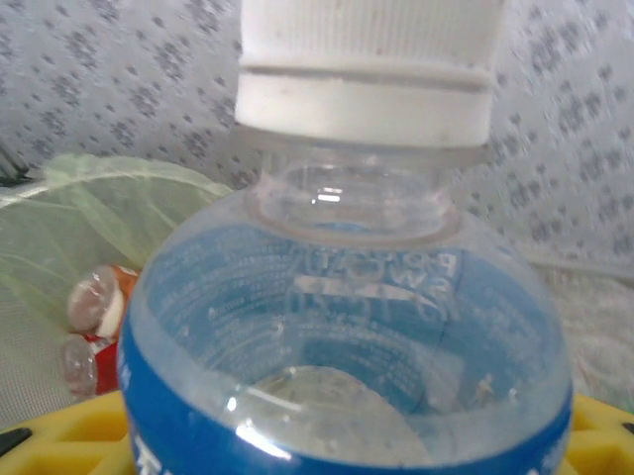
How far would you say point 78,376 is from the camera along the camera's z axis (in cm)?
33.7

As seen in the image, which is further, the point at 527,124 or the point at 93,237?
the point at 527,124

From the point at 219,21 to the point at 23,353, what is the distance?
1.202 ft

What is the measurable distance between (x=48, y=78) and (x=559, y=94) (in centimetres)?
63.2

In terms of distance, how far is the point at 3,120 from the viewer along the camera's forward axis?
606 mm

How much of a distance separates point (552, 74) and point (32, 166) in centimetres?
81.1

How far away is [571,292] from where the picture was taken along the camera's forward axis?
21.37 inches

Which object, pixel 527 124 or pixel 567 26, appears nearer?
pixel 567 26

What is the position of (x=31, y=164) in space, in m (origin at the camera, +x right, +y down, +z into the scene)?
(-0.516, -0.132, 0.687)

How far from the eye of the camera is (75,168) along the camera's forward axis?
26.9cm

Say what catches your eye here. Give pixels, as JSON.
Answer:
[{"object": "clear bottle", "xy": [347, 327]}]

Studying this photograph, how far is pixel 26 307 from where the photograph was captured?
30.7cm

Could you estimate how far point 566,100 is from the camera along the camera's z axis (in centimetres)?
40.2

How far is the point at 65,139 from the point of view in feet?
2.01

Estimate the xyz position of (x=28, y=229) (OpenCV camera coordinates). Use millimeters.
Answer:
(-209, -6, 276)

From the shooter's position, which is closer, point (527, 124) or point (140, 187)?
point (140, 187)

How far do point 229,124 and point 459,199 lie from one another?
1.104ft

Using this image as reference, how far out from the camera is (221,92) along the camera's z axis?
0.48 m
